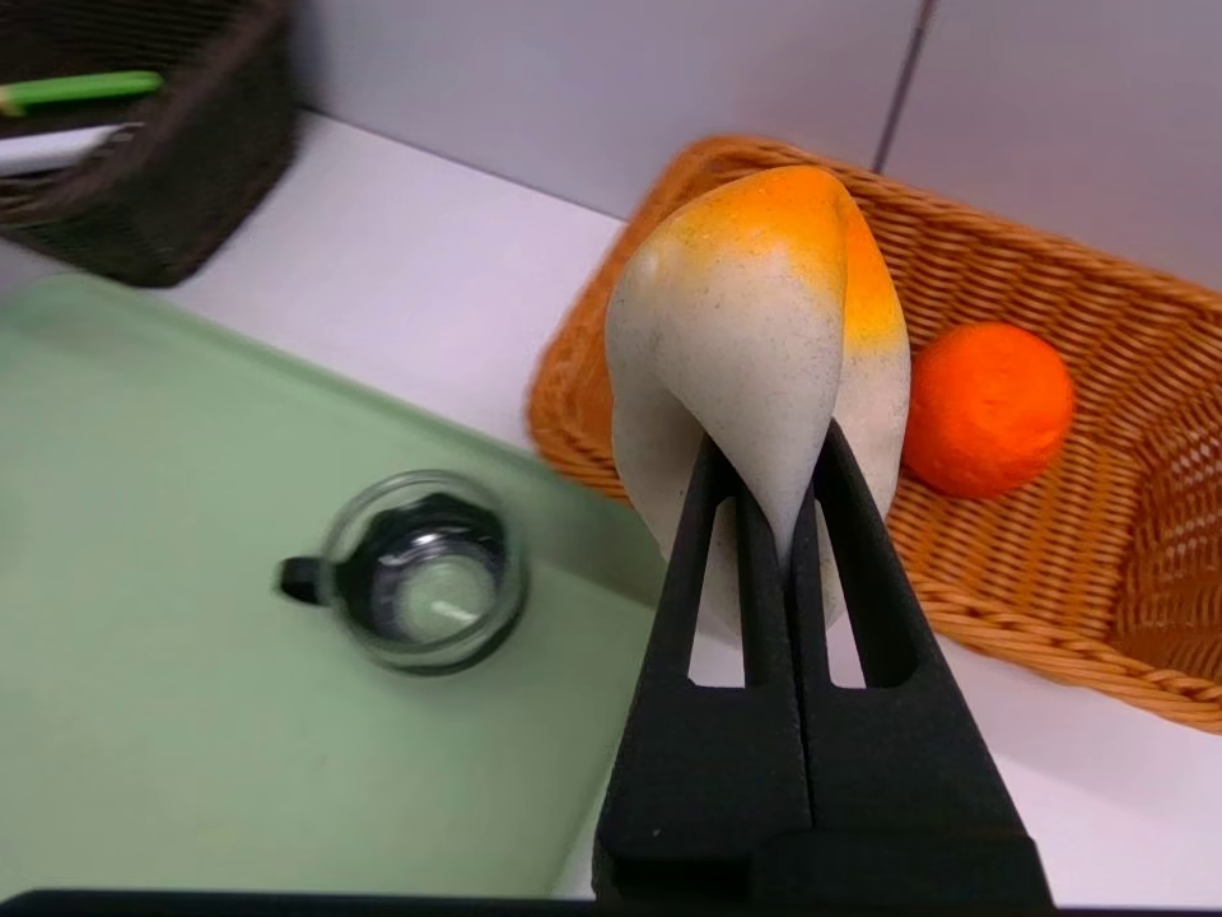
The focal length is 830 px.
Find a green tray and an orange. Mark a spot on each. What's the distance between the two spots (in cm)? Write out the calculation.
Green tray: at (125, 715), depth ≈ 33.1 cm
Orange: at (984, 409), depth ≈ 33.2 cm
Gap across the image ≈ 36.8 cm
Depth gap = 33.2 - 33.1 = 0.1 cm
Straight-line distance = √(gap across the image² + depth gap²) = √(36.8² + 0.1²) = 36.8 cm
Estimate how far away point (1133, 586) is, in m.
0.364
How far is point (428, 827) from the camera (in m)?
0.317
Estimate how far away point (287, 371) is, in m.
0.415
